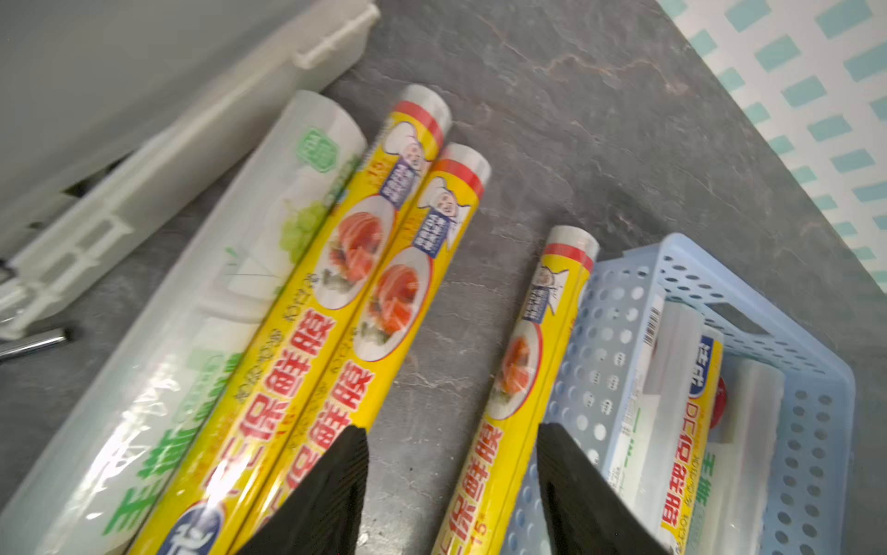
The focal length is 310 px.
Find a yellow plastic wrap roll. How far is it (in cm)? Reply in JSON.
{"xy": [201, 511], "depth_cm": 14.6}
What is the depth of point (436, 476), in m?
0.221
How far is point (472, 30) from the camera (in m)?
0.265
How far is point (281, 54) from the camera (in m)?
0.146
